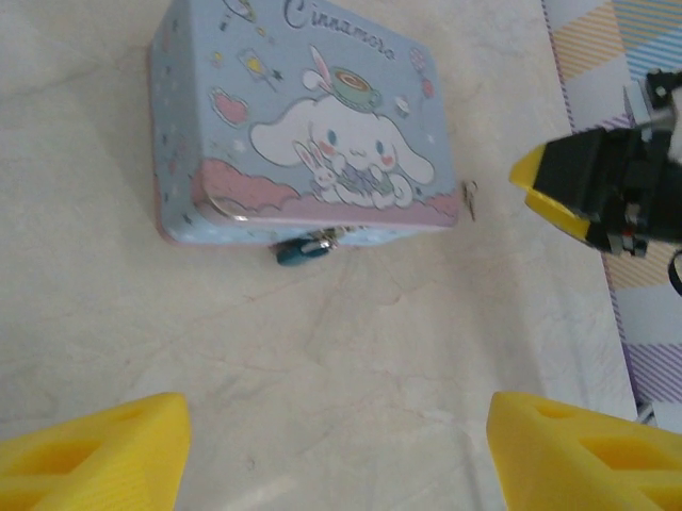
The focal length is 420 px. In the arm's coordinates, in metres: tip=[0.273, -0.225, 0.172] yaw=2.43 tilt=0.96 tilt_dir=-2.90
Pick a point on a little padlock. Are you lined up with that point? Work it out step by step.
Little padlock: pixel (304, 250)
Going straight down, the gripper lands at: (142, 393)
Gap right in the image: about 0.074 m
Gap up in the image: about 0.081 m
Image right, in the arm's axes = (cos(yaw), sin(yaw)) = (cos(2.43), sin(2.43)) = (-0.757, 0.653)
Image up, in the arm's axes = (-sin(yaw), cos(yaw)) = (-0.653, -0.757)
Move = gap right * image right + gap up * image up = 0.074 * (-0.757, 0.653) + 0.081 * (-0.653, -0.757) = (-0.109, -0.013) m
New position = tip + move = (0.273, -0.225) + (-0.109, -0.013) = (0.164, -0.238) m
Distance to move = sqrt((-0.109)^2 + (-0.013)^2) = 0.110 m
Lined up (within 0.02 m)? 0.110 >= 0.02, so no
